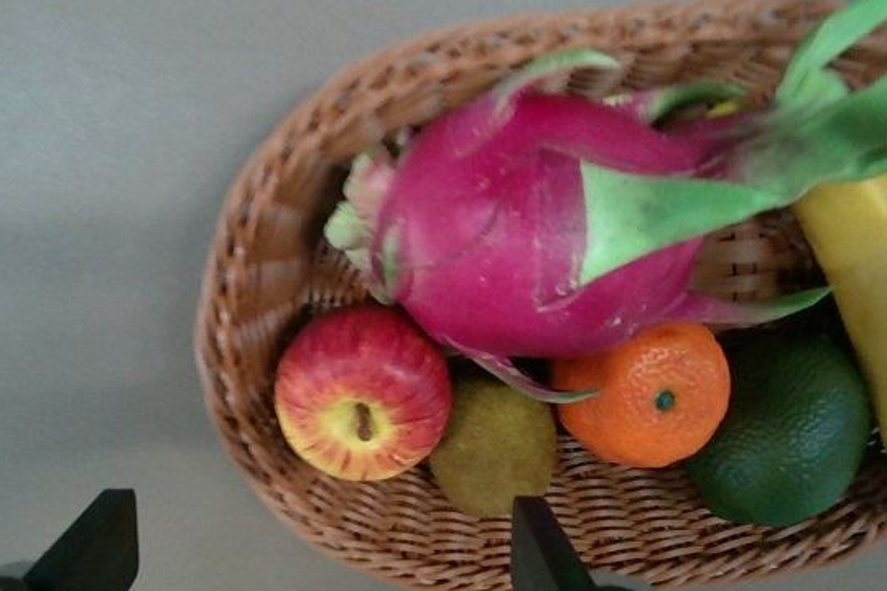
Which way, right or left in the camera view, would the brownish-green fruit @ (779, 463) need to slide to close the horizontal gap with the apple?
Left.

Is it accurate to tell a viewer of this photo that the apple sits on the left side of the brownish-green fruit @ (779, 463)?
Yes.

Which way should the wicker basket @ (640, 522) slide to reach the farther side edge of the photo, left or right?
Left.

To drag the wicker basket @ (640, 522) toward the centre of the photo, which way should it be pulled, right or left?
Left.

